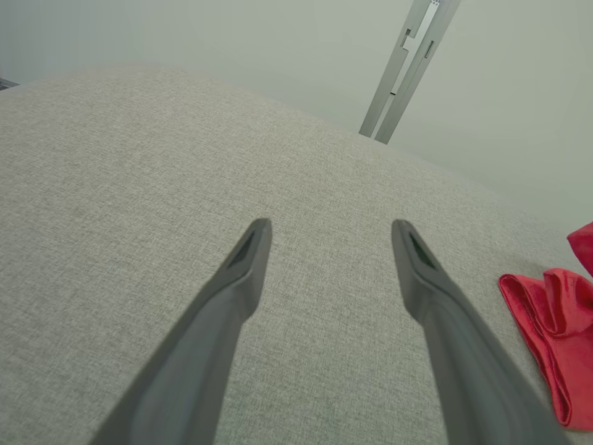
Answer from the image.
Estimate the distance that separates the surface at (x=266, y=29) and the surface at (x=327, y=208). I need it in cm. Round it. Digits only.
56

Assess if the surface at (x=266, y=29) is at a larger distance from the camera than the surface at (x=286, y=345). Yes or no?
Yes

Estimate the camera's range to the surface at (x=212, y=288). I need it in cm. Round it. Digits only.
8

